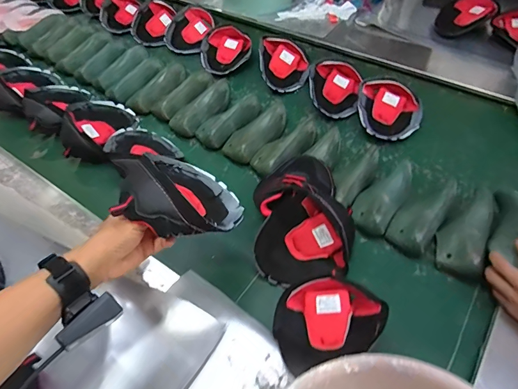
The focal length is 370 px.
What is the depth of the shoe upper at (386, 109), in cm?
85.3
